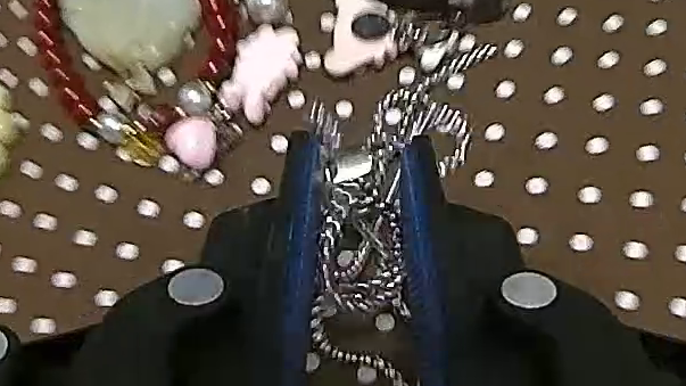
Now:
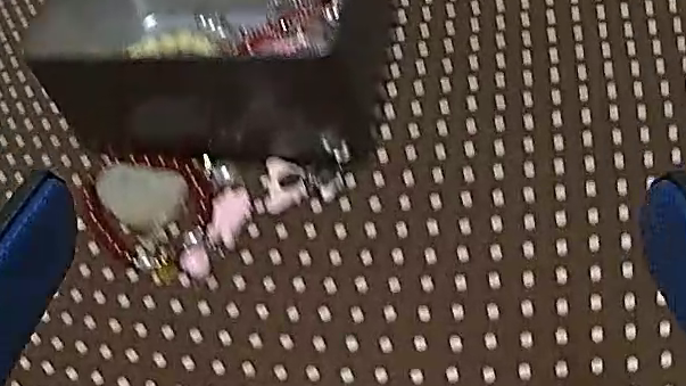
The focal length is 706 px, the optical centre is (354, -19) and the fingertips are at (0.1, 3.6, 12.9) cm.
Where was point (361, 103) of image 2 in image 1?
out of view
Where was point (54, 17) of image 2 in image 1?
out of view
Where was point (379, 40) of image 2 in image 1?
out of view
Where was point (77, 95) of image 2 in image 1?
out of view
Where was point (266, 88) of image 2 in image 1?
out of view
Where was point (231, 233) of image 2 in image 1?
[259, 97]
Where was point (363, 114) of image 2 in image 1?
out of view
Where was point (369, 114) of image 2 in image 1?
out of view
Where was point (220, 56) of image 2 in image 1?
out of view
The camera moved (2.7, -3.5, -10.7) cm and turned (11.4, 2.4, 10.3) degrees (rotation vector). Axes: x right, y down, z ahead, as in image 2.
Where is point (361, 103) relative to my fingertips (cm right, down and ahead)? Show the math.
Same point in image 1: out of view, so can't triangulate
Depth ≈ 27.1 cm
Right of the camera = (x − centre x) × depth / focal length = (361 − 354) × 27.1 / 706 = 0.3 cm
Down from the camera = (y − centre y) × depth / focal length = (103 − (-19)) × 27.1 / 706 = 4.7 cm
From the fingertips = (right, down, depth) − fingertips = (0.3, 4.7, 27.1) − (0.1, 3.6, 12.9) = (0.2, 1.1, 14.2) cm
Would the fingertips close on that exact spot? no
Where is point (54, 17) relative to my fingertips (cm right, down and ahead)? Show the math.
Same point in image 1: out of view, so can't triangulate
Depth ≈ 29.0 cm
Right of the camera ≈ -13.2 cm
Down from the camera ≈ 1.6 cm
From the fingertips = (right, down, depth) − fingertips = (-13.2, 1.6, 29.0) − (0.1, 3.6, 12.9) = (-13.3, -2.0, 16.1) cm
Would the fingertips close on that exact spot? no
